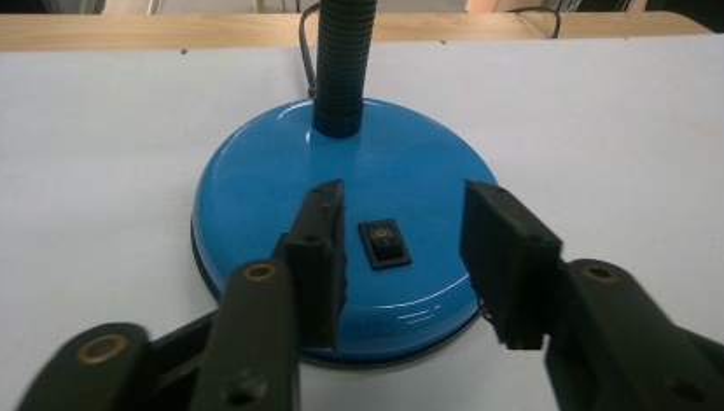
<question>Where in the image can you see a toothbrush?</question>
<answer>no toothbrush visible</answer>
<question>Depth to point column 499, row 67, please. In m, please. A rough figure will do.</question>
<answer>0.30 metres</answer>
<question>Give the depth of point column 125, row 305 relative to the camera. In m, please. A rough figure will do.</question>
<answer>0.14 metres</answer>
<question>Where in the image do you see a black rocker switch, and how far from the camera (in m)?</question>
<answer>column 385, row 242, 0.14 metres</answer>
